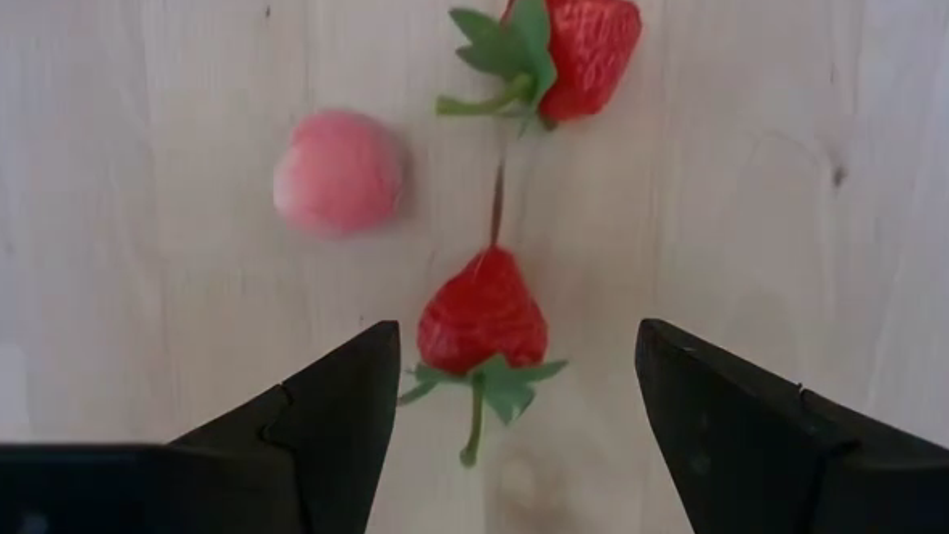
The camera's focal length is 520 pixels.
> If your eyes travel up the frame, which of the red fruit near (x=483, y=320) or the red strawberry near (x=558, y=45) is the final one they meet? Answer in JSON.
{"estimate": "the red strawberry"}
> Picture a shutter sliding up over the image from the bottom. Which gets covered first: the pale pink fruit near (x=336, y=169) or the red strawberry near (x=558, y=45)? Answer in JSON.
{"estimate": "the pale pink fruit"}
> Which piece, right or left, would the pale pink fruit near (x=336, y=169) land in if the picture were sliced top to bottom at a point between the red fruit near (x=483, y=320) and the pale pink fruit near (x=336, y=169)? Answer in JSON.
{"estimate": "left"}
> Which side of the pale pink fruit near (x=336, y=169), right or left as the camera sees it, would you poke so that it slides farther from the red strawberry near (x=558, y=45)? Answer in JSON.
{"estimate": "right"}
